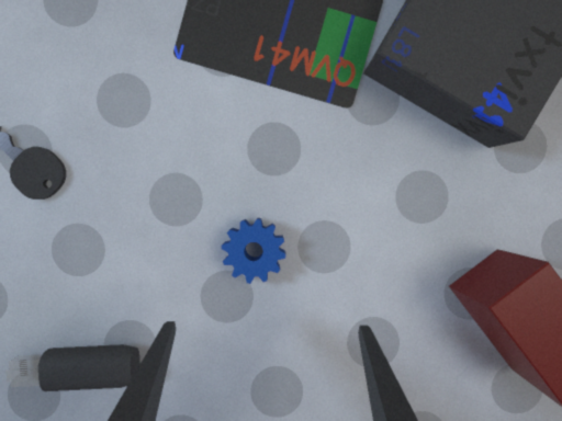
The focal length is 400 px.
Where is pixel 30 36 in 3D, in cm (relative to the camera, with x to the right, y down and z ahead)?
(-11.5, -8.0, 18.5)

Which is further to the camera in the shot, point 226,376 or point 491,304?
point 226,376

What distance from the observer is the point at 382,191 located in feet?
0.621

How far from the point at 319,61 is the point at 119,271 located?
0.443 ft

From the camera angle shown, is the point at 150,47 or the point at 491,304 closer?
the point at 491,304

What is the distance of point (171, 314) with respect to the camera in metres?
0.191

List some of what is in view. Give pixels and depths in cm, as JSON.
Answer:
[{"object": "gear", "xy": [249, 261], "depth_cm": 17.8}, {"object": "key", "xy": [33, 169], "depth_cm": 18.4}, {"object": "box", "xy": [474, 63], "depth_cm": 15.9}, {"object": "plug", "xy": [76, 367], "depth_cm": 17.7}, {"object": "card", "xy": [283, 43], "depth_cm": 18.5}, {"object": "block", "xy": [518, 315], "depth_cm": 15.4}]

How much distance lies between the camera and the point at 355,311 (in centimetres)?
19.2

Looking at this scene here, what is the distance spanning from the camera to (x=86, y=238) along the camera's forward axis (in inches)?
7.44

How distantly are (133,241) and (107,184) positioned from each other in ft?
0.096

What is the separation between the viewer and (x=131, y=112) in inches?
7.36

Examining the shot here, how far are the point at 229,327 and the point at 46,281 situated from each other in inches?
3.48

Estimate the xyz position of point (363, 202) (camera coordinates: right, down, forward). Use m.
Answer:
(0.039, -0.004, 0.190)

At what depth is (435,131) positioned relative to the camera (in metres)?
0.189

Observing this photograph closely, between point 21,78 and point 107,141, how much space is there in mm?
48

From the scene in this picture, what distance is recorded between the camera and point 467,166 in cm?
18.9

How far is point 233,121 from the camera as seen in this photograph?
0.187m

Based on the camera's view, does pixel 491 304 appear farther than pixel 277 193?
No
